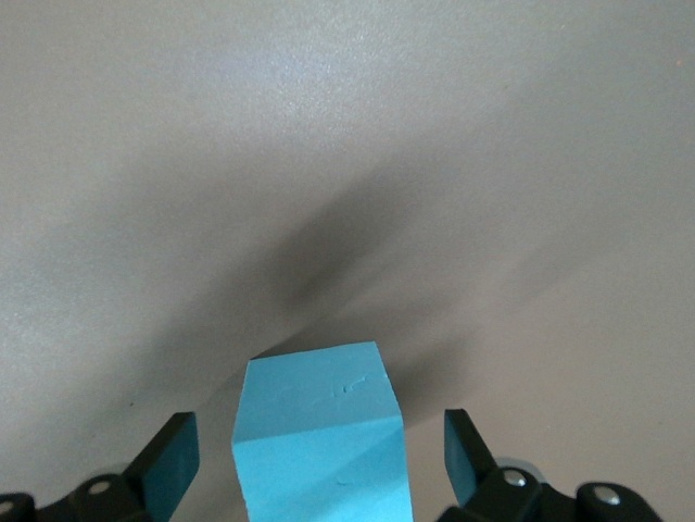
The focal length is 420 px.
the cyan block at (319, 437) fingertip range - 0.7in
